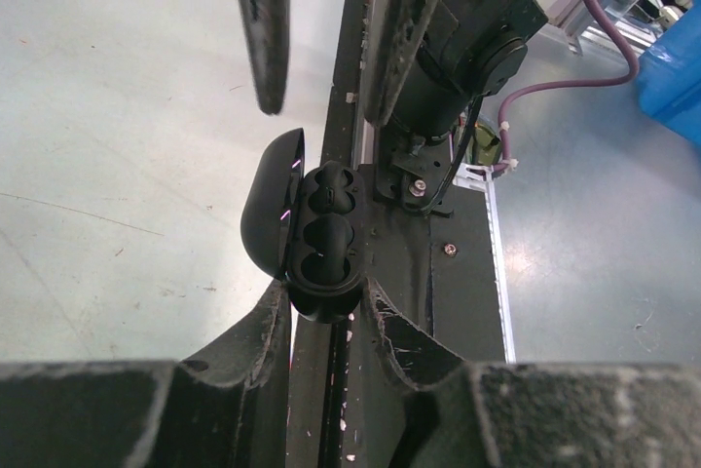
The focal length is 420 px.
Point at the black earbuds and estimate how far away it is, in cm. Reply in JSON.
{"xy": [332, 190], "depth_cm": 13.9}
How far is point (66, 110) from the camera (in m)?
0.284
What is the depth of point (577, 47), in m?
0.583
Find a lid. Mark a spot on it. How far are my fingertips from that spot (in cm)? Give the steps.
Where the fingertips would meet: pixel (329, 285), depth ≈ 14.9 cm
Lid: pixel (267, 205), depth ≈ 12.7 cm
Forward = object depth − fingertip depth = 12.7 − 14.9 = -2.2 cm
Right of the fingertips ≈ -1.9 cm
Down from the fingertips ≈ -2.7 cm
Total distance = √(forward² + right² + down²) = √((-2.2)² + (-1.9)² + (-2.7)²) = 4.0 cm
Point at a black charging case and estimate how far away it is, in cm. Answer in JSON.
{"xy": [322, 244], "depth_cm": 12.7}
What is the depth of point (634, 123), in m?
0.531
